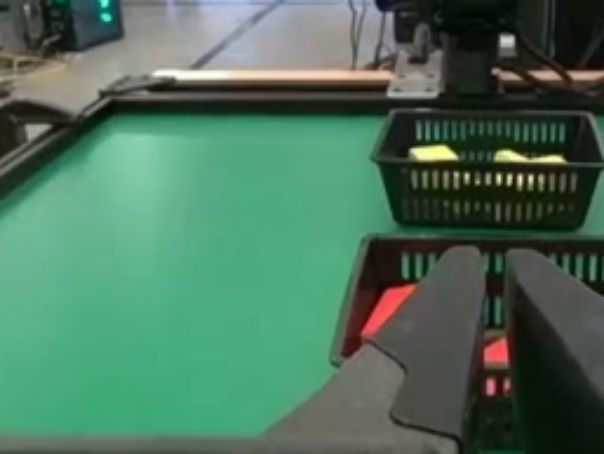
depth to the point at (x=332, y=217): 570 millimeters
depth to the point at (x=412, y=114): 603 millimeters
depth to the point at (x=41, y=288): 511 millimeters
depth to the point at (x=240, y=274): 506 millimeters
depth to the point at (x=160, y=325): 461 millimeters
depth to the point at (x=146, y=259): 532 millimeters
